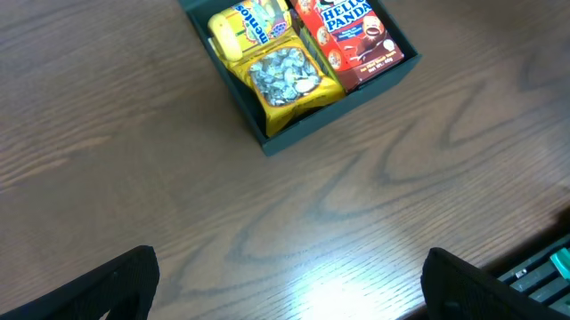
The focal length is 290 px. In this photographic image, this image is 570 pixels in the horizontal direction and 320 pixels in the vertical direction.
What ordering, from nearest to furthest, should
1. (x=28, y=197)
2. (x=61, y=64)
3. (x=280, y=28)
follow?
(x=280, y=28) → (x=28, y=197) → (x=61, y=64)

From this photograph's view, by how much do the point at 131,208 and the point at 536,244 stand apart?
1.679ft

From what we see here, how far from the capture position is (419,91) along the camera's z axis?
388 millimetres

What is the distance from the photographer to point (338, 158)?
37.5 centimetres

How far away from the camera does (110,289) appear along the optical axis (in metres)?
0.073

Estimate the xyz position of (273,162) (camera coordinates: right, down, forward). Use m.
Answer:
(-0.018, 0.002, 0.375)

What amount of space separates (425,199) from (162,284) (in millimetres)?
344

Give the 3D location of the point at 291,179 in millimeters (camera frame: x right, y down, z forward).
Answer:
(5, 23, 371)

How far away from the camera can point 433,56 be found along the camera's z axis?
396mm

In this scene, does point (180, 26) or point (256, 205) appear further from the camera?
point (180, 26)

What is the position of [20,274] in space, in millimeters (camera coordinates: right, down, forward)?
(-331, 141, 356)

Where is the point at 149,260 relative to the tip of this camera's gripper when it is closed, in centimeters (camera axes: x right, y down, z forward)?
(-4.3, -0.2, -0.3)

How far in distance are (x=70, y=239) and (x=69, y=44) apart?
0.270m

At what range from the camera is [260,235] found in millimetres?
361

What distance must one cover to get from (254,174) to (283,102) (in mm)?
99

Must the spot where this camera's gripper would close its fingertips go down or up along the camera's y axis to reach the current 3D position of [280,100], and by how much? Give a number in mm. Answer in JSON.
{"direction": "up", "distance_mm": 105}

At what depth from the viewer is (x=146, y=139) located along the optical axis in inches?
15.01

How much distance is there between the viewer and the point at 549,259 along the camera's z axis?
1.100 ft

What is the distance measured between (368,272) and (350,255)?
0.029 metres

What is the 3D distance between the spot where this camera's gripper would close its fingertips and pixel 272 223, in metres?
0.272

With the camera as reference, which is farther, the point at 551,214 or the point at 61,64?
the point at 61,64

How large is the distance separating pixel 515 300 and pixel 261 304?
332mm

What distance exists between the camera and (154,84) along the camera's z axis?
39.3 cm

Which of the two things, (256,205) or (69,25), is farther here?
(69,25)

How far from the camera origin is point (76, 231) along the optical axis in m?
0.363

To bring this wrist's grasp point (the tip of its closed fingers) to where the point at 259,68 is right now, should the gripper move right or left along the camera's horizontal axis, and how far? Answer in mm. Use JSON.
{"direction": "left", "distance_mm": 33}

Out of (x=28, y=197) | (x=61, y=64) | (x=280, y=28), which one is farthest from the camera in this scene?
(x=61, y=64)
